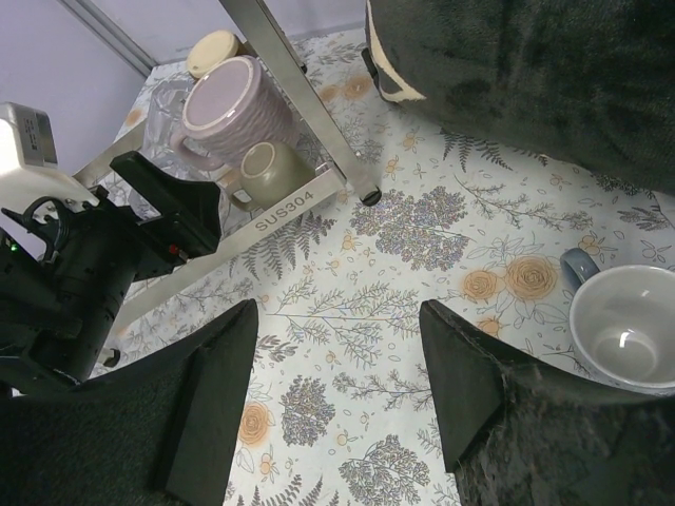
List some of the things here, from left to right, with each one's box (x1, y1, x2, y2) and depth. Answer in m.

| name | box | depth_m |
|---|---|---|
| metal dish rack | [76, 0, 382, 335] | 0.272 |
| clear glass cup | [129, 76, 230, 232] | 0.468 |
| purple mug | [170, 56, 300, 171] | 0.379 |
| beige round lid | [187, 30, 238, 79] | 0.449 |
| olive green mug | [225, 141, 315, 212] | 0.374 |
| white mug | [561, 248, 675, 395] | 0.298 |

